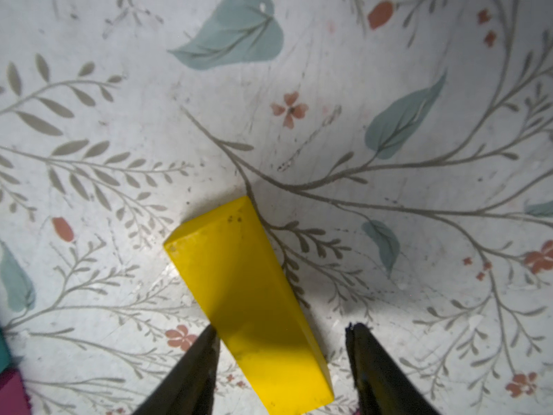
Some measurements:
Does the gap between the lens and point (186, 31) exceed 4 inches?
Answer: nope
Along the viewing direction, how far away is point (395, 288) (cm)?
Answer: about 10.0 centimeters
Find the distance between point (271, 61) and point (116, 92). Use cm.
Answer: about 5.0 centimeters
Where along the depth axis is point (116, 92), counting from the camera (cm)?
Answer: about 7.6 centimeters
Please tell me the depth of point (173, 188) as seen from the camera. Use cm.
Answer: about 8.6 centimeters
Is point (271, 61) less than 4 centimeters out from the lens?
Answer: nope
